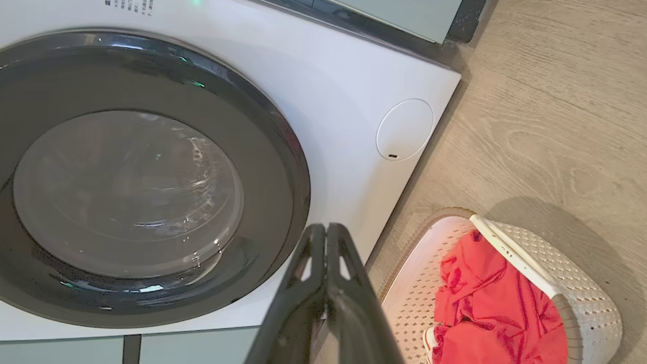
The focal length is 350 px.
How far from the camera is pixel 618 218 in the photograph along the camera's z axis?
38.9 centimetres

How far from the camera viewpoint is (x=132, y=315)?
22.85 inches

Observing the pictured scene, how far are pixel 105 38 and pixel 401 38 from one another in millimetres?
397

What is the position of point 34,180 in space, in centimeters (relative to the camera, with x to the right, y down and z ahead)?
(-37.9, -0.1, 45.0)

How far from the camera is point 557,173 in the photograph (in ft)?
1.501

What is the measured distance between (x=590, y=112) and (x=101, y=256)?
72.1 cm

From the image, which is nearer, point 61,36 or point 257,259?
point 61,36

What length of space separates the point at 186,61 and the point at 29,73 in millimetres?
157

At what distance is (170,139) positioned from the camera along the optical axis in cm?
48.6

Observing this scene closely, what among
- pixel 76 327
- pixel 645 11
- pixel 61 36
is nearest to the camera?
pixel 61 36

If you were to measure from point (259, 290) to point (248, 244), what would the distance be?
15.0 cm

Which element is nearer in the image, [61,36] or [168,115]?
[61,36]

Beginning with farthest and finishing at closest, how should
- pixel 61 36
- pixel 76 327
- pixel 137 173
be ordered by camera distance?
pixel 76 327
pixel 137 173
pixel 61 36

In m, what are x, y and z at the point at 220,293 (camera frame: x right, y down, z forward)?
(-0.182, 0.196, 0.622)

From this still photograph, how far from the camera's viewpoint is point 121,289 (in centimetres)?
57.5

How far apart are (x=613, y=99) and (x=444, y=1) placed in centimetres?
25.7

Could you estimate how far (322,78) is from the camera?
0.495 metres

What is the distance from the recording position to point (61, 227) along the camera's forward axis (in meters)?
0.502

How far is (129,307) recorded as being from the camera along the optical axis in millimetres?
579

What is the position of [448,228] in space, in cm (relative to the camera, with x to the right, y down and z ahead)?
(15.6, 5.9, 44.6)

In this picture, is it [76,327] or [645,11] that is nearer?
[645,11]

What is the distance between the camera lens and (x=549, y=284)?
0.313 m

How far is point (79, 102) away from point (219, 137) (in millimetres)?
161
